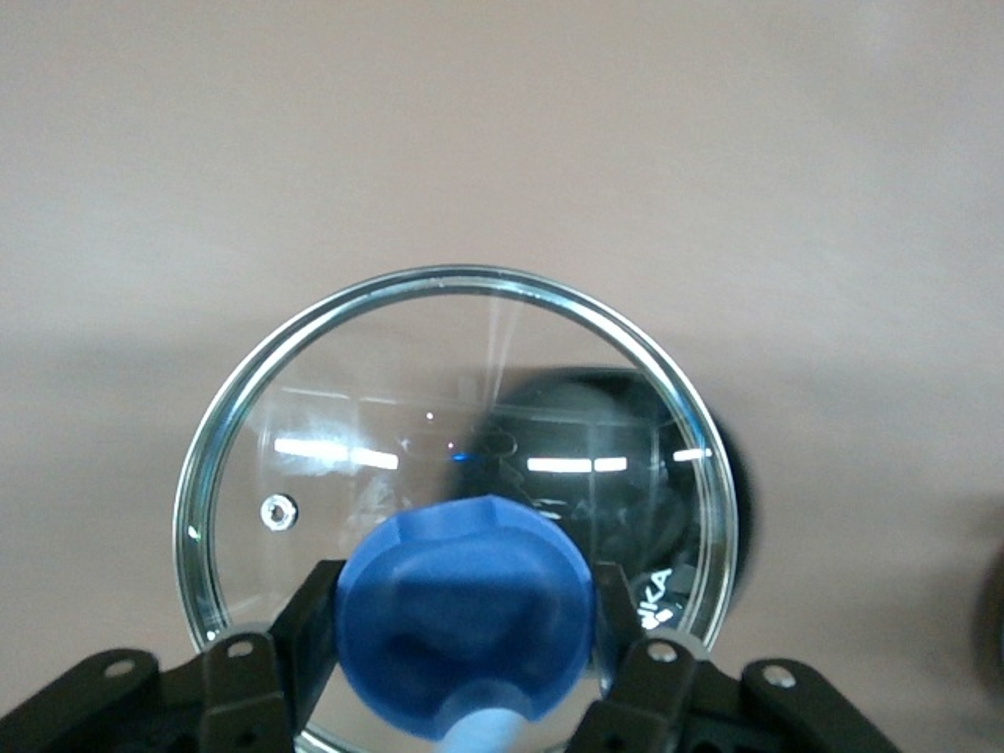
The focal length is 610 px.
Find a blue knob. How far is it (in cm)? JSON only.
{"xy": [465, 600], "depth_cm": 13.7}
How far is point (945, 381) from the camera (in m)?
0.409
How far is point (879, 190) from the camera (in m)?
0.395
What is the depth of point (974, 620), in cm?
42.8
